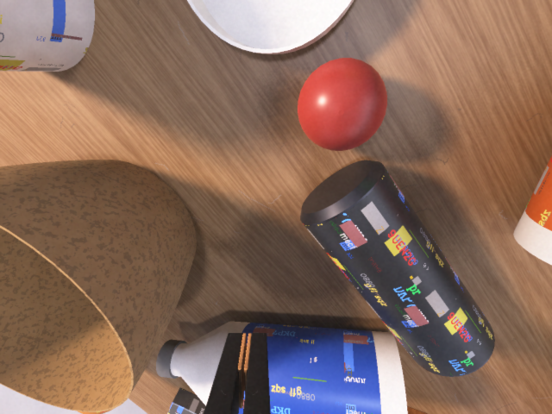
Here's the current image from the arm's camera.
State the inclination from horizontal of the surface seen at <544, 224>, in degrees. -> 78
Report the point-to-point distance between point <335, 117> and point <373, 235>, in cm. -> 5.7
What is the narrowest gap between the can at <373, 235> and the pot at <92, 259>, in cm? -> 8.4
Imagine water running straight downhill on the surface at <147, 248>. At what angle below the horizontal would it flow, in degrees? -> 82
